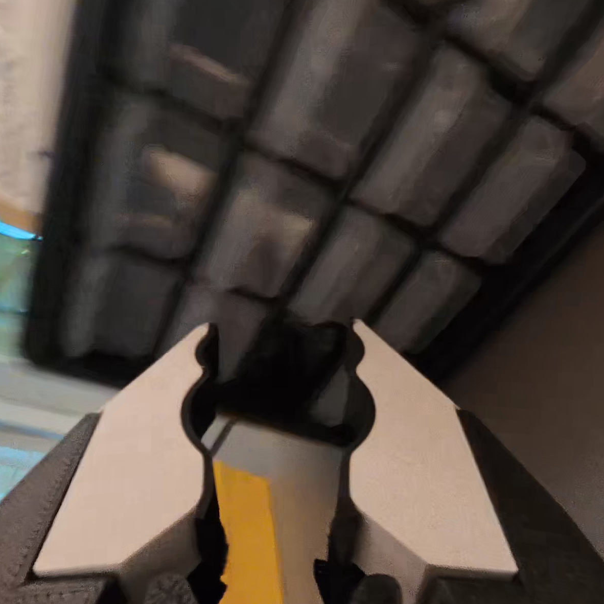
The spot at pixel column 398, row 583 lies at roughly 6 centimetres from the camera.
Going straight from the spot at pixel column 49, row 306 to the spot at pixel column 517, row 386 covers 21 centimetres.
The distance between the camera and the spot at pixel column 467, row 26 comes out to 15 centimetres.
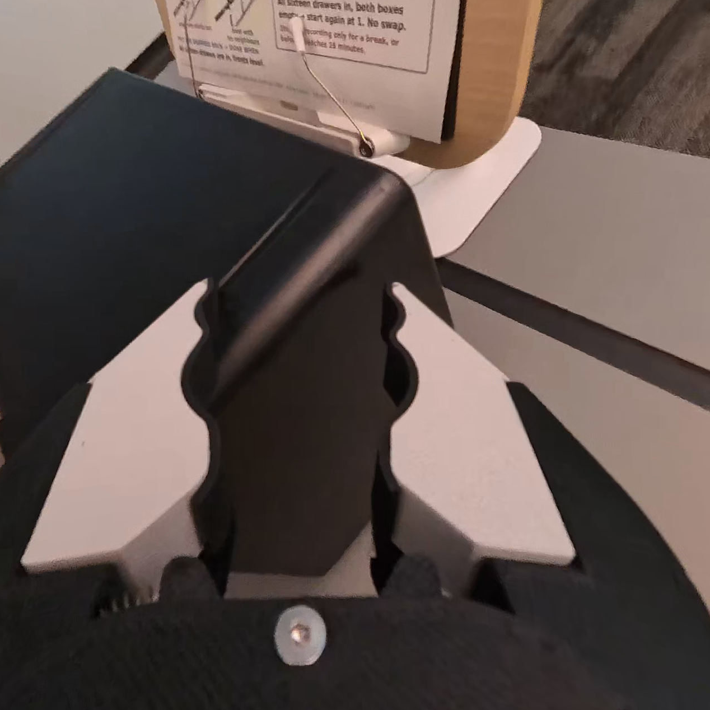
The spot at pixel column 455, row 380 lies at roughly 10 centimetres from the camera.
Going straight from the spot at pixel column 73, row 280 to the spot at pixel column 151, row 64 covers 307 centimetres.
The distance between the camera and the spot at pixel column 151, row 64 comes out to 245 centimetres.
